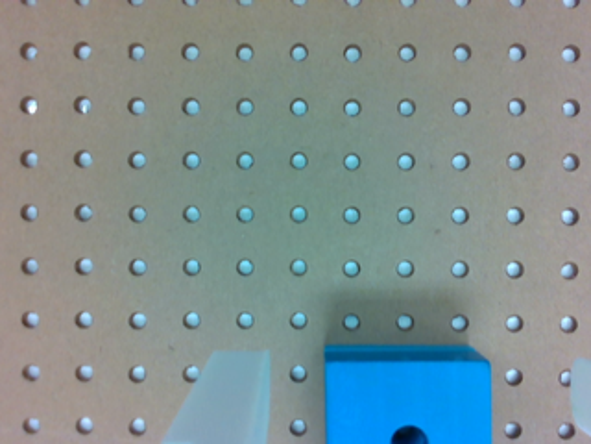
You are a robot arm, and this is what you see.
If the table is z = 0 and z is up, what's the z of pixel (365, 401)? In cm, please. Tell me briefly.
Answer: Relative to the table, the height of pixel (365, 401) is 2.9 cm.
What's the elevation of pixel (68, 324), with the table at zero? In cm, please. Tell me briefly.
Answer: Pixel (68, 324) is 0.0 cm above the table.
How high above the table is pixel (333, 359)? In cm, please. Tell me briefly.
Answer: Measured up from the table, pixel (333, 359) is at 2.3 cm.
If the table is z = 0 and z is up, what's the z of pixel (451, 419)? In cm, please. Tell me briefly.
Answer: Measured up from the table, pixel (451, 419) is at 2.9 cm.
